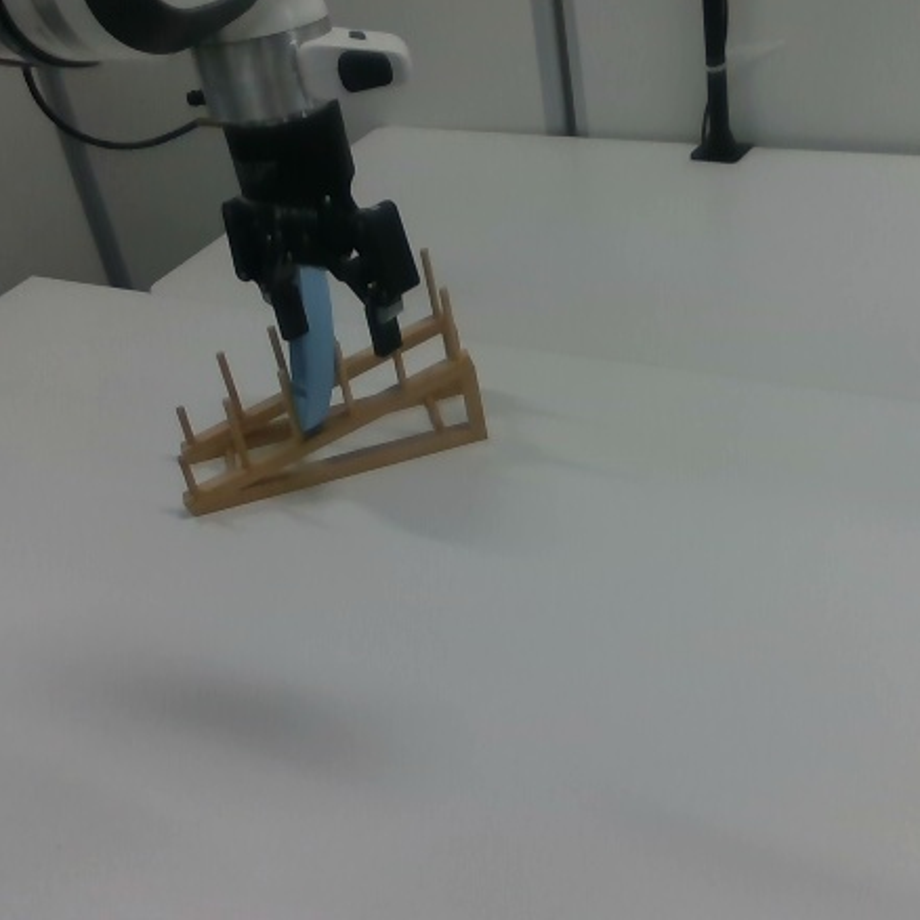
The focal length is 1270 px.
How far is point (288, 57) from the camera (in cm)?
76.2
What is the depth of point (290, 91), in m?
0.769
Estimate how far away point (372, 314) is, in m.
0.838
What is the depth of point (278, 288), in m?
0.893
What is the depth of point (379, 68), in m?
0.781
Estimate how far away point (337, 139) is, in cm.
80.9
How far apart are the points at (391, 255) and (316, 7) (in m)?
0.156
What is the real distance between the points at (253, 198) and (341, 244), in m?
0.062
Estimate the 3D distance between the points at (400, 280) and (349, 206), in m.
0.058
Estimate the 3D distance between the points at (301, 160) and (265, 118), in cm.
3.3
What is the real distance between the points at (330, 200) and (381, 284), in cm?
6.2
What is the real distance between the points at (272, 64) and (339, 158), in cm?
7.6
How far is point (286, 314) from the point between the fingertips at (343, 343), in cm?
4.9
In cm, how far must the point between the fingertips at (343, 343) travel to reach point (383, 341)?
5.1
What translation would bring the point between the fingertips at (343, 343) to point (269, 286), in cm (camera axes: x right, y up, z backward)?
-5.1, 3.9, 0.1
